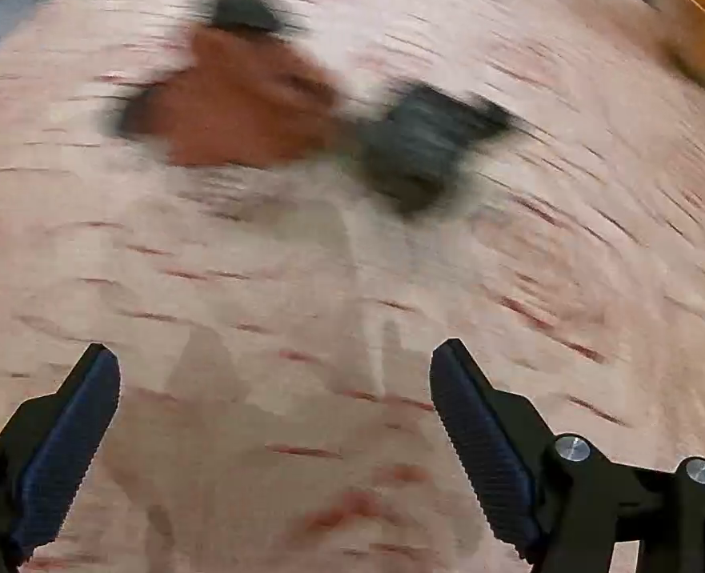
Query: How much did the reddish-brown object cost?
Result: I can't tell its price from the photo.
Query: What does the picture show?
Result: Two dark gripper fingers are above a pale surface with reddish marks, with a blurry reddish-brown object and a blurry dark object near the top.
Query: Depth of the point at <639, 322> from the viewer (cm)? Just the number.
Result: 17.5
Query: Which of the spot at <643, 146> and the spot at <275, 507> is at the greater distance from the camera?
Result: spot at <643, 146>
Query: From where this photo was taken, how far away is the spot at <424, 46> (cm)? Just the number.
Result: 29.9
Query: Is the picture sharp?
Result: No, the objects and surface are blurred, though the gripper fingers look fairly sharp.
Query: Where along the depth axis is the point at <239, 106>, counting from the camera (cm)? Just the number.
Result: 18.5
